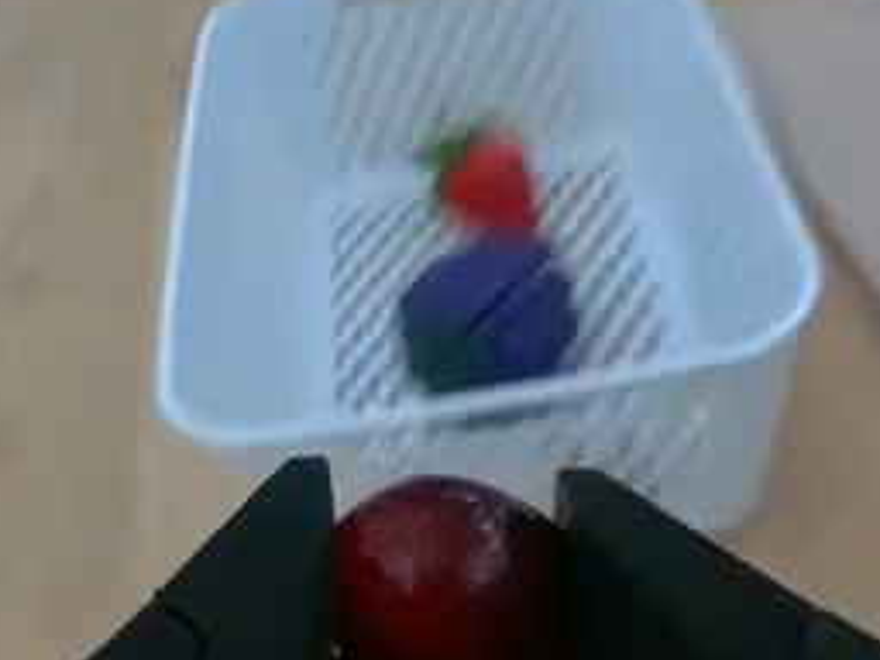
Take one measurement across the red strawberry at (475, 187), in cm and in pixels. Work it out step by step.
Physical size ≈ 3.1 cm
Edges: (437, 194), (532, 177)
Size in pixels = √((532 − 437)² + (194 − 177)²) = 97 px
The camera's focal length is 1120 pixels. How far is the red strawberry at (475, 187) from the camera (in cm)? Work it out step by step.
Distance from the camera = focal length × physical size ÷ size in pixels = 1120 × 3.1 ÷ 97 = 35.8 cm
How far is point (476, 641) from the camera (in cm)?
8.7
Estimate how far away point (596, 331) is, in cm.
33.5
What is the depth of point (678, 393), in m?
0.226
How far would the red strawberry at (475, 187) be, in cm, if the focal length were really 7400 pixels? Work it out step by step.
Distance from the camera = focal length × physical size ÷ size in pixels = 7400 × 3.1 ÷ 97 = 236.5 cm
